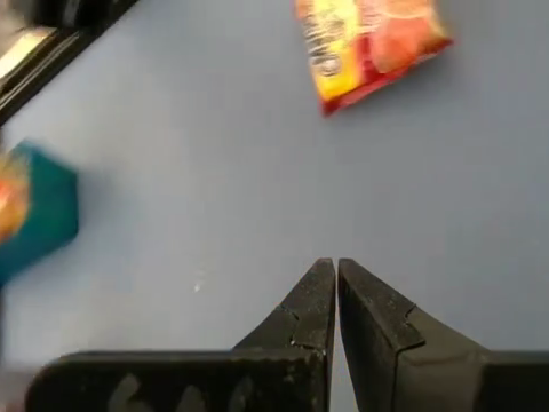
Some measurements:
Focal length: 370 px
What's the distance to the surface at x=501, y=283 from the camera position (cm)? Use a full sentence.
The surface at x=501, y=283 lies at roughly 22.9 centimetres from the camera.
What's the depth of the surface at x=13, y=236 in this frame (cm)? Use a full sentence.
From where the picture was taken, the surface at x=13, y=236 is about 42.6 centimetres away.
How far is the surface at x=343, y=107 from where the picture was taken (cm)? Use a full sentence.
The z-distance from the camera to the surface at x=343, y=107 is 32.8 centimetres.
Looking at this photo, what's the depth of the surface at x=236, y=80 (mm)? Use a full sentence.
The surface at x=236, y=80 appears at a camera distance of 410 millimetres.
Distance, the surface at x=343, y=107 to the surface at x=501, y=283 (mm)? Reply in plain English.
Straight-line distance, the surface at x=343, y=107 to the surface at x=501, y=283: 190 millimetres.
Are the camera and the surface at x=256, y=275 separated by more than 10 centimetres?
yes
